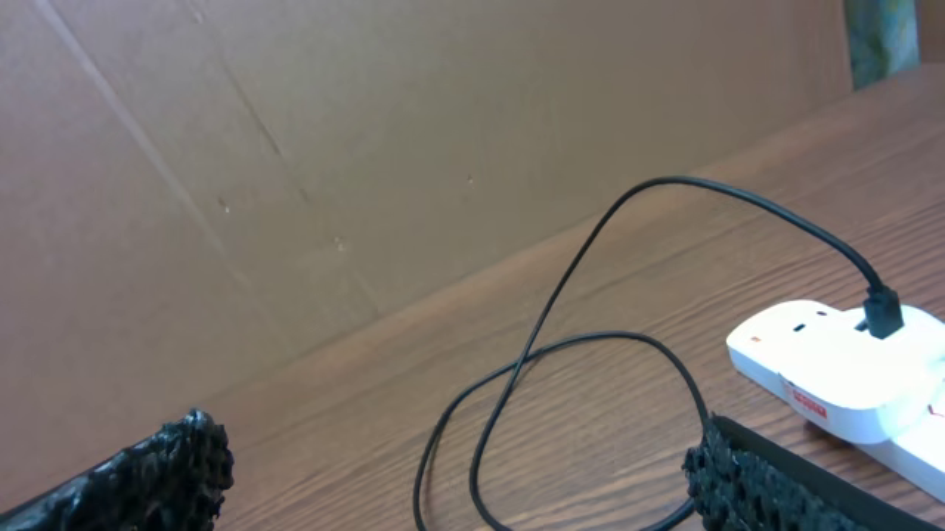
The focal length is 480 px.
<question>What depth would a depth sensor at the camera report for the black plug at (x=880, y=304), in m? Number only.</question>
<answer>0.221</answer>
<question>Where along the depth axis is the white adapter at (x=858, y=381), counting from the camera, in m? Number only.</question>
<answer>0.216</answer>
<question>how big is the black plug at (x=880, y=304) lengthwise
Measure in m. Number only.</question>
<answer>0.022</answer>
